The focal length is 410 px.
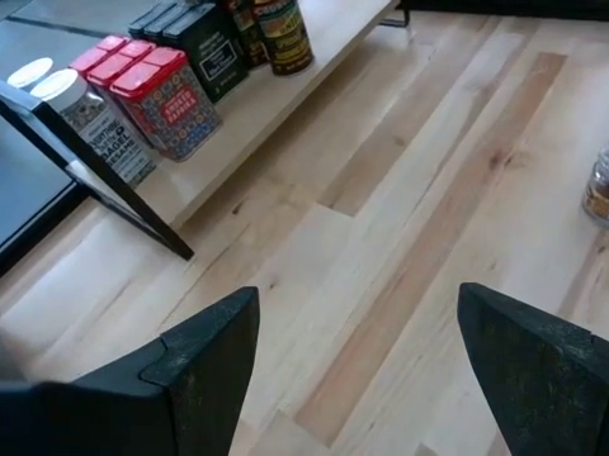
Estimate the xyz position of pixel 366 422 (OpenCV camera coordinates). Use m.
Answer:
(0.039, 0.124, 0.257)

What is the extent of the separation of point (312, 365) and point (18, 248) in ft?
1.230

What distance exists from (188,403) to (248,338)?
0.099 ft

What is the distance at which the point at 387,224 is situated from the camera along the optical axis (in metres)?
0.344

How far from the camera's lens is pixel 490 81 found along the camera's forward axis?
0.412m

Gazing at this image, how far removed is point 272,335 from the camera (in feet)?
1.032

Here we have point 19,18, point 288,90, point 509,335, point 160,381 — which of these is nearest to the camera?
point 160,381

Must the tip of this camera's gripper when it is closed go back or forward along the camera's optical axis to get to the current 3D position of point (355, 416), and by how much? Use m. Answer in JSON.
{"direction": "forward", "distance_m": 0.152}

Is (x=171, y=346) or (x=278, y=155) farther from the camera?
(x=278, y=155)

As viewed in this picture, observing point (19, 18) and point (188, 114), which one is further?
point (19, 18)

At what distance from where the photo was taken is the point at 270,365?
0.300m

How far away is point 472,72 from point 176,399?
45.8 cm

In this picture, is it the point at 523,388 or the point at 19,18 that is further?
the point at 19,18

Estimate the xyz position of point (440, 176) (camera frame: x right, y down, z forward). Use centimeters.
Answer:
(12.0, -4.5, 35.8)

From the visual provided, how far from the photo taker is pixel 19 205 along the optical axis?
216.0cm

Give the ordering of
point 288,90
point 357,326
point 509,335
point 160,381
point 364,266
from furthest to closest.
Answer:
point 288,90 → point 364,266 → point 357,326 → point 509,335 → point 160,381

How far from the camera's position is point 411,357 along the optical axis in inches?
10.73

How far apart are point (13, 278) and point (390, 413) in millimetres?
422

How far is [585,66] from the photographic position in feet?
1.262

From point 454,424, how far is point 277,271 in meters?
0.176

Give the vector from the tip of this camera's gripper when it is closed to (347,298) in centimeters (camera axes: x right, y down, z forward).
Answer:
(1.9, 3.4, 20.5)

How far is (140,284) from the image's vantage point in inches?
15.26

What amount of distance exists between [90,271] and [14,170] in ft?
8.155

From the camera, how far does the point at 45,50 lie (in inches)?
127.59

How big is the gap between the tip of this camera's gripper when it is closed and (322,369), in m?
0.195

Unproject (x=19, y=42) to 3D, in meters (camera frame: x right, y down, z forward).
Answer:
(-2.410, -1.573, 3.522)

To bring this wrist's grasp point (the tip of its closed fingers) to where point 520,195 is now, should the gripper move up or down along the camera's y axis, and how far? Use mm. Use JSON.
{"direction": "up", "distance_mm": 46}
